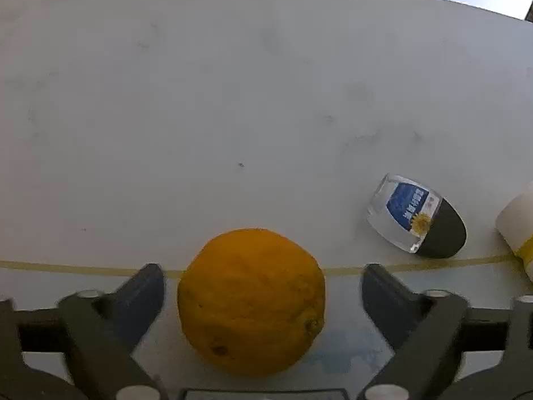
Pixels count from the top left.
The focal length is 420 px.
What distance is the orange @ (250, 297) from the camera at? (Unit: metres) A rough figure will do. Roughly 0.13 metres from the viewpoint.
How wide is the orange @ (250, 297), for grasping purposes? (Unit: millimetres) Close to 48 millimetres.
